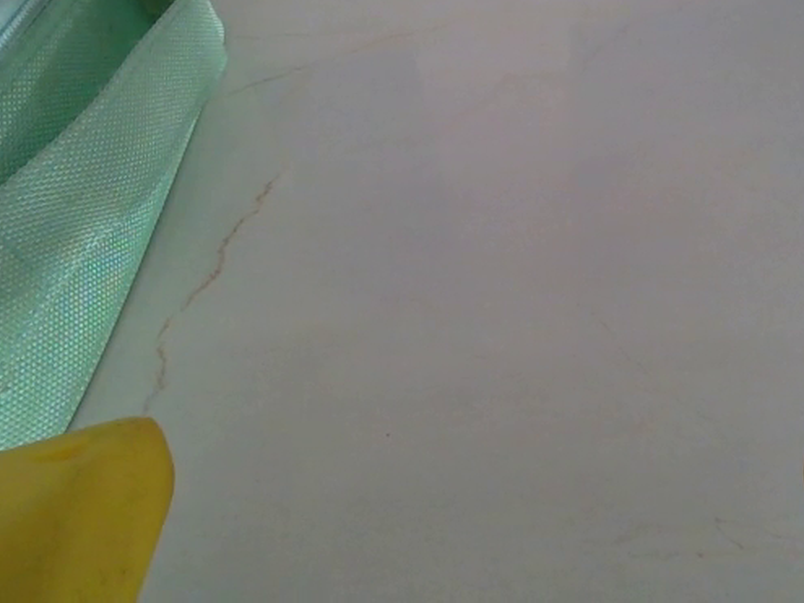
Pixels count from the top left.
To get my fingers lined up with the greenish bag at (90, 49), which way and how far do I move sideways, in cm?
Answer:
left by 11.6
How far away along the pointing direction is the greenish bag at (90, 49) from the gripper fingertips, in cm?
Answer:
11.9
